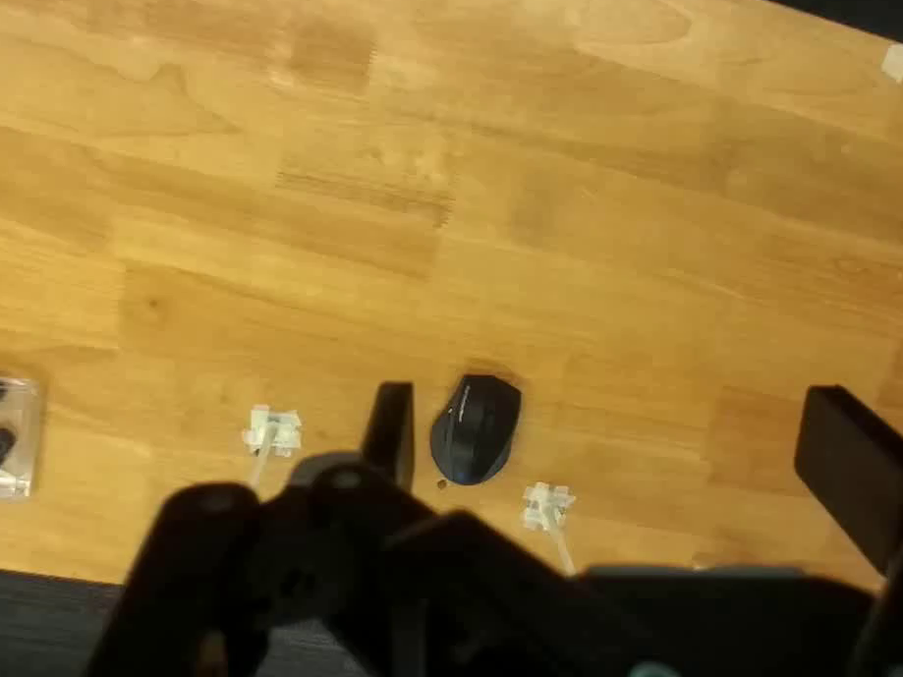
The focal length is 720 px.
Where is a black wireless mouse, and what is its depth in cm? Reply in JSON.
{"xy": [470, 442], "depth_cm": 60.9}
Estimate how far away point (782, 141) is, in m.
0.581
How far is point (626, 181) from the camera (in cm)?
57.7
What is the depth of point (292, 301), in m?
0.578
